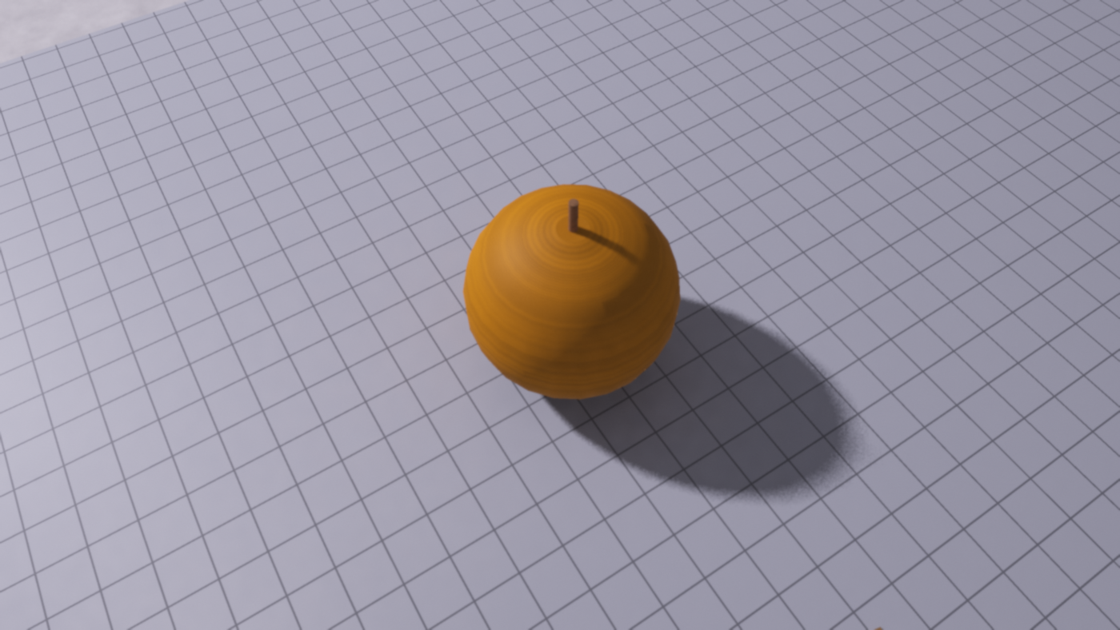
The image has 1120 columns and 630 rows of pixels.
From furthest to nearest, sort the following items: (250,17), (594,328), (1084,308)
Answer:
(250,17), (1084,308), (594,328)

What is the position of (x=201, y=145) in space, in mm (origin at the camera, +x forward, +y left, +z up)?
(294, 137, 65)

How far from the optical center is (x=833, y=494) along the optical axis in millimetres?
219

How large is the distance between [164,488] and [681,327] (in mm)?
162

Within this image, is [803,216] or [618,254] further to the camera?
[803,216]

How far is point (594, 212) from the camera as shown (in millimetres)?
203

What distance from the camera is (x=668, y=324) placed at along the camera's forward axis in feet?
0.686

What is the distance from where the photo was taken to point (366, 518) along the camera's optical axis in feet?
0.707

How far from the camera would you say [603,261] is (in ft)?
0.640

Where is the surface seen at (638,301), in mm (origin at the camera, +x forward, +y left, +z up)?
(197, -20, 3)

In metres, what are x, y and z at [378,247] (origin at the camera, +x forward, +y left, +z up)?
(0.268, 0.063, 0.023)

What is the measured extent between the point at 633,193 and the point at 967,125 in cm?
13.7

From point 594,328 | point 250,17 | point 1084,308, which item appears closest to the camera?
point 594,328

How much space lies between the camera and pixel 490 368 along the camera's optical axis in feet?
0.793

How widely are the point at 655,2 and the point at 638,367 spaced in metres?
0.204

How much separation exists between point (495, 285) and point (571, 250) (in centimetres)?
2.2

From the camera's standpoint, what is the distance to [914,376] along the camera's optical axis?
240 mm

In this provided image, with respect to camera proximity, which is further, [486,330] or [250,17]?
[250,17]

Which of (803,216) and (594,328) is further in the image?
(803,216)

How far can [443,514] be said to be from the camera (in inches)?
8.51

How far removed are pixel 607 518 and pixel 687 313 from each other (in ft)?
0.243

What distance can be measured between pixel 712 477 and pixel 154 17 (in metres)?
0.305

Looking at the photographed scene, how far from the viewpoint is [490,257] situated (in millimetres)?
203
